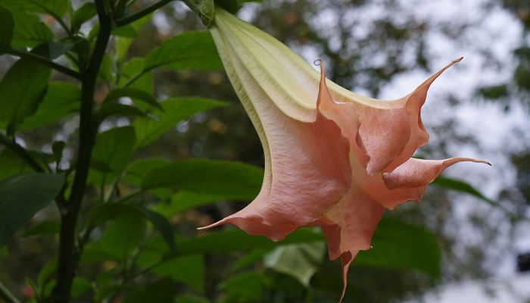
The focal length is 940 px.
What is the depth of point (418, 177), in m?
0.69
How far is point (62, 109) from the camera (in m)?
0.98
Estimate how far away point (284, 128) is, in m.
0.73
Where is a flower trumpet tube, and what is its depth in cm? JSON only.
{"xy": [322, 145], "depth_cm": 70.0}
